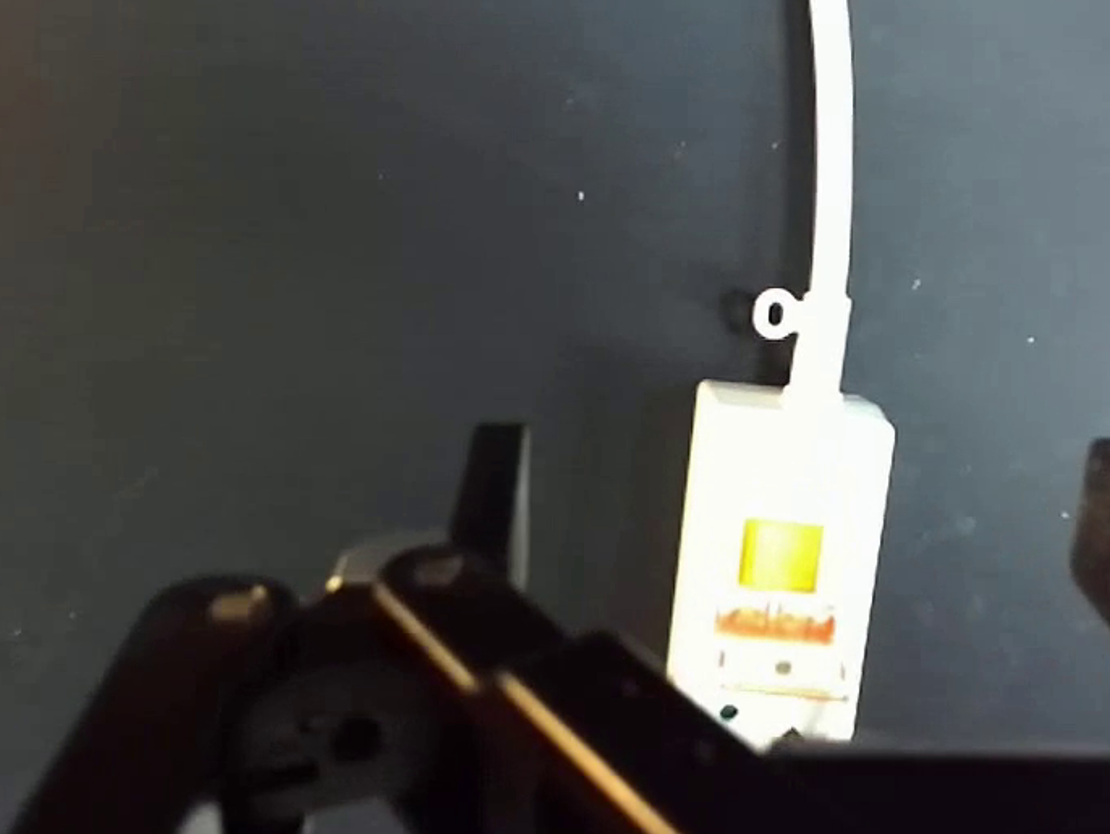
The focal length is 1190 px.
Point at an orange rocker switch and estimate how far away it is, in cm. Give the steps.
Position in the image: (780, 554)
Opposite edges: (741, 553), (819, 560)
Span in pixels = sqrt((819 - 741)**2 + (560 - 553)**2) = 78 px
Physical span ~ 2.1 cm
Distance = focal length * physical span / span in pixels = 1190 * 2.1 / 78 = 32.0 cm
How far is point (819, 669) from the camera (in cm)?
32.6
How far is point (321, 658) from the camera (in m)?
0.113
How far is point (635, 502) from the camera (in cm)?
35.2
